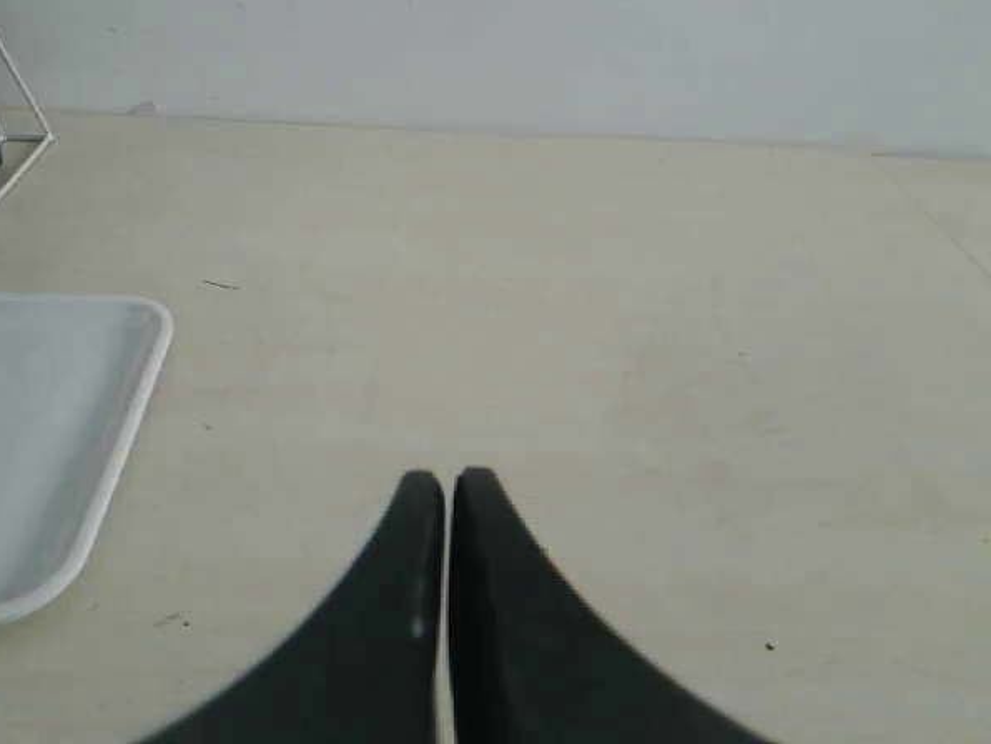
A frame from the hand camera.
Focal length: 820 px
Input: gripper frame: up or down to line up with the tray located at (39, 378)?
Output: Go down.
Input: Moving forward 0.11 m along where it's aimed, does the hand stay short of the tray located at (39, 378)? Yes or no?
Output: Yes
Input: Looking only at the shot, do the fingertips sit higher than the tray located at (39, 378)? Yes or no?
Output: No.
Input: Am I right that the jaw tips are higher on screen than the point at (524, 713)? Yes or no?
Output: Yes.
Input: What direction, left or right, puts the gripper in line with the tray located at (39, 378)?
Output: Should be left.
